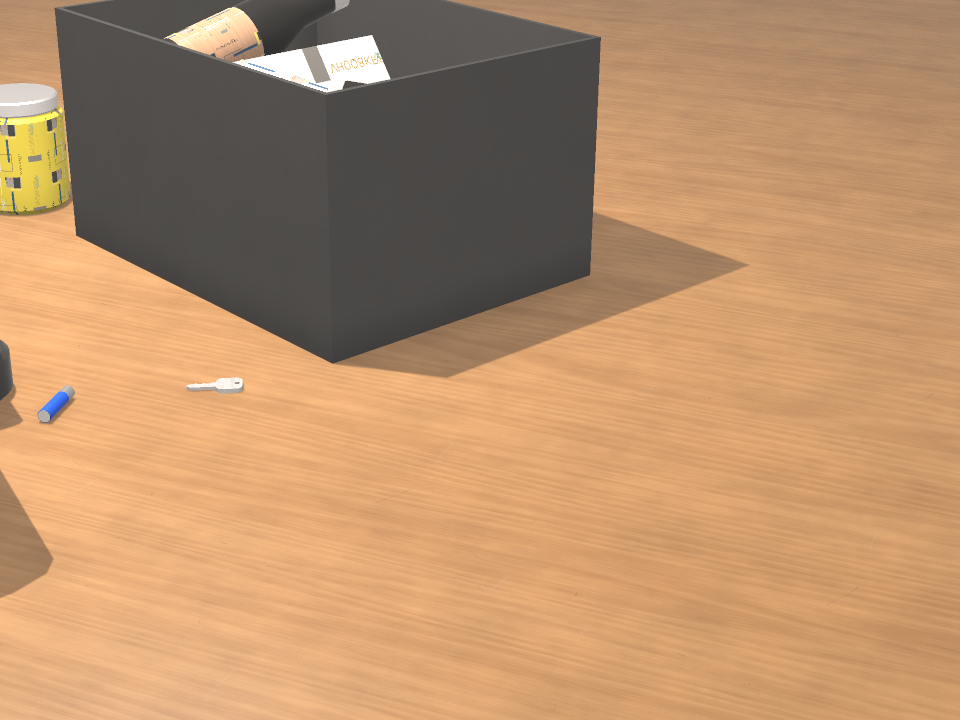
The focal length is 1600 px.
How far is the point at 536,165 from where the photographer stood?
4.501ft

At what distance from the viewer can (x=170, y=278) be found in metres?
1.434

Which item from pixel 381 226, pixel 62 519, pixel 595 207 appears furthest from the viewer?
pixel 595 207

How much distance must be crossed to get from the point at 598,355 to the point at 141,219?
444 millimetres

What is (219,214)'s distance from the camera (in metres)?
1.344

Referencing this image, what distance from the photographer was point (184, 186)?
137.3 cm

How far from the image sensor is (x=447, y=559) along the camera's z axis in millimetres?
1010

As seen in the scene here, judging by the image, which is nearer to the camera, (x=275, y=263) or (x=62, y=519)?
(x=62, y=519)

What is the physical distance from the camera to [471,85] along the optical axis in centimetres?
128.9

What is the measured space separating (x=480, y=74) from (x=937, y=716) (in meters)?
0.650

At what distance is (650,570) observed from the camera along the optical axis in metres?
1.001

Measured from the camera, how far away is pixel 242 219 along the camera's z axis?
1.320 meters

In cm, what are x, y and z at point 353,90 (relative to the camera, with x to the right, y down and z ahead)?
(-9.6, -20.4, 120.7)

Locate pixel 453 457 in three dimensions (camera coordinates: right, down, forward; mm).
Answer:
(-19, 69, 1136)

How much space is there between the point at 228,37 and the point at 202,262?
0.705ft

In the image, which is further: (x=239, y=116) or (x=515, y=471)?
(x=239, y=116)

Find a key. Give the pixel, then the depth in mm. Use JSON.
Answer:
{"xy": [220, 385], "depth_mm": 1231}

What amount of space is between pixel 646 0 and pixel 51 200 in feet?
4.249
